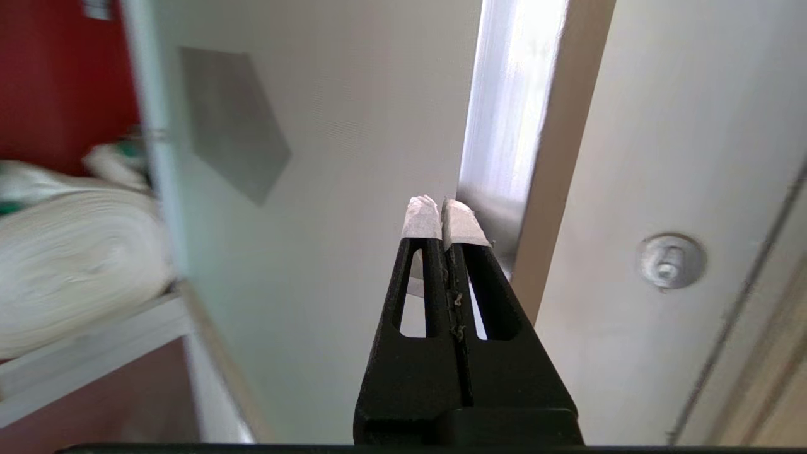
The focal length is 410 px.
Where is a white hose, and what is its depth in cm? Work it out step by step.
Position in the image: (85, 263)
Opposite edges: (48, 199), (93, 320)
Apparent size = √((93 − 48)² + (320 − 199)²) = 129 px
Real size ≈ 18.7 cm
Distance from the camera = focal length × real size ÷ apparent size = 410 × 18.7 ÷ 129 = 59.4 cm
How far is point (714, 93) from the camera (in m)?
0.31
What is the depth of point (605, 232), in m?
0.38
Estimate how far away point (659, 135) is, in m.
0.34
